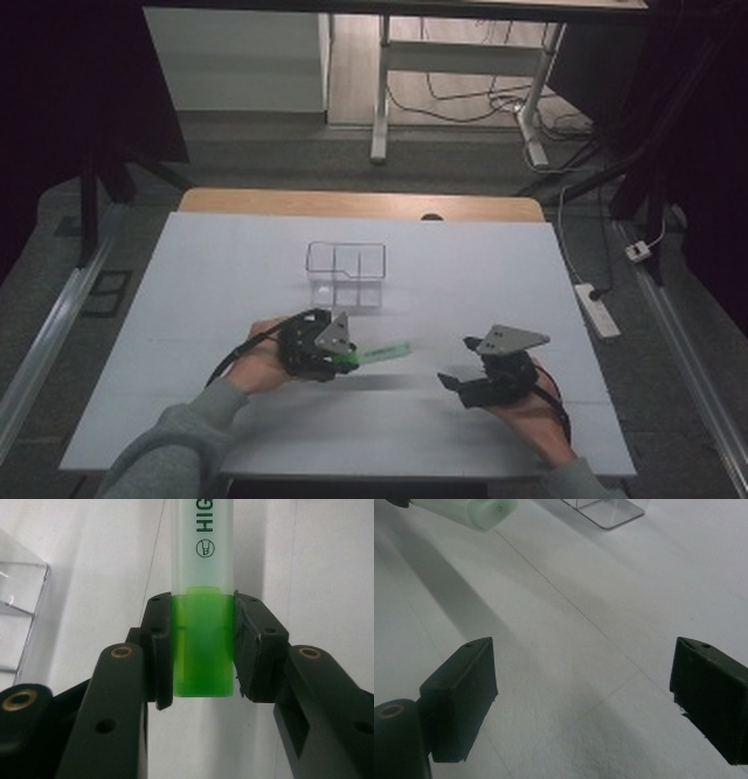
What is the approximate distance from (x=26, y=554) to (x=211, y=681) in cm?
16.2

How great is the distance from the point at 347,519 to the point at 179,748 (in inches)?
6.87

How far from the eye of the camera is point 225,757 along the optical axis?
140 millimetres

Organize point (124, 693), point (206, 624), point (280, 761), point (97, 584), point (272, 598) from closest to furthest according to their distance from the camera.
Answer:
point (124, 693) → point (206, 624) → point (280, 761) → point (272, 598) → point (97, 584)

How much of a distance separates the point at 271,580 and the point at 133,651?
114 mm

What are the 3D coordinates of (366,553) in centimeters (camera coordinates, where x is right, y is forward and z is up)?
(10.8, 15.2, 5.2)

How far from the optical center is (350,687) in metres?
0.066

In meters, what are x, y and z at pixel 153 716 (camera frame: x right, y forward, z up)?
(-0.020, 0.152, -0.047)

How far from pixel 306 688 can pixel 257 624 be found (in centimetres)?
2.6

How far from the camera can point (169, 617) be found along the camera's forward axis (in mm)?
89

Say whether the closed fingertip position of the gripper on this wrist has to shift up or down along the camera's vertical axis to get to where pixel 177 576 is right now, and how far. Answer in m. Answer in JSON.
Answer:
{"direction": "up", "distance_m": 0.018}

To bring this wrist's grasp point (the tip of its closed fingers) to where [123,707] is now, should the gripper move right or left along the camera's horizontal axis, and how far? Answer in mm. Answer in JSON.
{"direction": "left", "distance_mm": 19}

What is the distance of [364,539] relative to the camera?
0.154 metres

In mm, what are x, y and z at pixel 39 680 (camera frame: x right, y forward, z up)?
(-101, 171, -28)

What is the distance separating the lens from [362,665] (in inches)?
5.44

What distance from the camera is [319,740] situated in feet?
0.195

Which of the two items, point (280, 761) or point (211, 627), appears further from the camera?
point (280, 761)

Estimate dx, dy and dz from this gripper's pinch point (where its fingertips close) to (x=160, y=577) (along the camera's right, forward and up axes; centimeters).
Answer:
(-2.2, 6.5, 3.7)

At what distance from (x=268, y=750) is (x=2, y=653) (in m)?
0.188

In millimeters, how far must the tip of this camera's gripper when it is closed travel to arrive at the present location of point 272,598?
71

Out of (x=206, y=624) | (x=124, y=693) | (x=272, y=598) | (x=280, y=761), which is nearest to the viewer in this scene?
(x=124, y=693)

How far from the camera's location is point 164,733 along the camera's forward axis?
14.9cm

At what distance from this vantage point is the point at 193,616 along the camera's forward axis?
9.1cm

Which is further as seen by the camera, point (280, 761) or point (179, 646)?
point (280, 761)

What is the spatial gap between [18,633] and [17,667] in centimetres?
2.5

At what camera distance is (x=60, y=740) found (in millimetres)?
65

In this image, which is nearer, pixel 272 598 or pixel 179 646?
pixel 179 646
